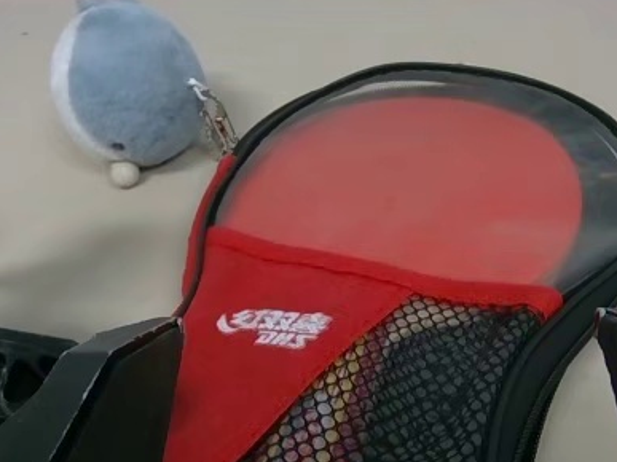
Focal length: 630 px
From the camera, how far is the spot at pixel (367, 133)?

11.7 inches

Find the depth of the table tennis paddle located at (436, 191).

10.3 inches

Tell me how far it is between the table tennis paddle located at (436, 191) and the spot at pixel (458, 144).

1.4 inches

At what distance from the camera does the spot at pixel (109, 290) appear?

10.0 inches

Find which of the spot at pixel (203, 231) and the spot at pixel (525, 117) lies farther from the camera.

The spot at pixel (525, 117)

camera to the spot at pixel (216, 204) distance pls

10.4 inches

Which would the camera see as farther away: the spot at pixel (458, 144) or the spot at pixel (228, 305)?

The spot at pixel (458, 144)

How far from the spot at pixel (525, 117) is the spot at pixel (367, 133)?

2.9 inches

